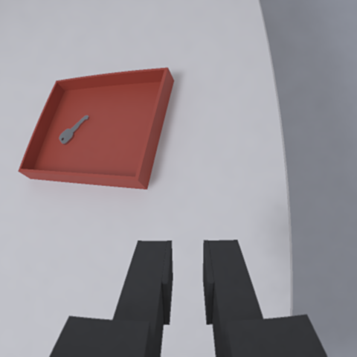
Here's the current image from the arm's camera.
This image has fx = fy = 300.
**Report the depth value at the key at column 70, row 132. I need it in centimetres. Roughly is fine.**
35 cm

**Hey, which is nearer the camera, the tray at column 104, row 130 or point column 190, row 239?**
point column 190, row 239

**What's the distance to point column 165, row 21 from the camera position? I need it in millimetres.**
395 mm

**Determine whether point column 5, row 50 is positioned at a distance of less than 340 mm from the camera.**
no

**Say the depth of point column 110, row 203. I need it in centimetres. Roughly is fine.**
30 cm

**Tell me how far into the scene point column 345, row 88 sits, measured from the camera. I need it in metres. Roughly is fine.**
0.99 m

